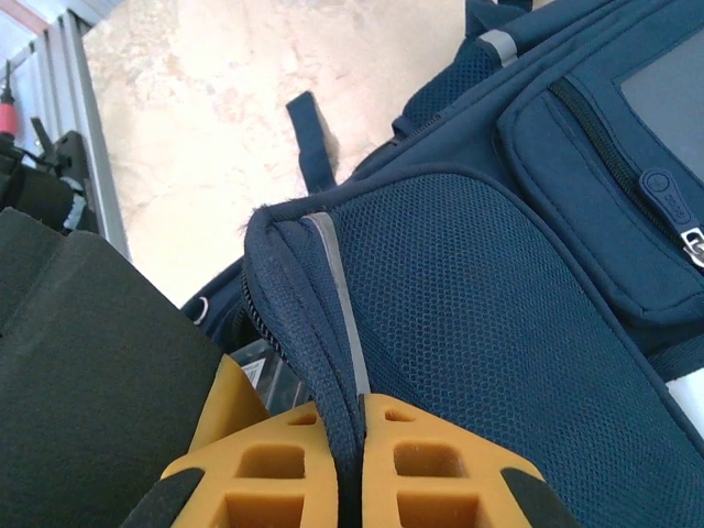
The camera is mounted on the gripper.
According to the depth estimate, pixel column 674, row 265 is 19 centimetres from the camera.
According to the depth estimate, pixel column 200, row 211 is 40 centimetres from the camera.
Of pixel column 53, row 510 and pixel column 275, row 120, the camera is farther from pixel column 275, row 120.
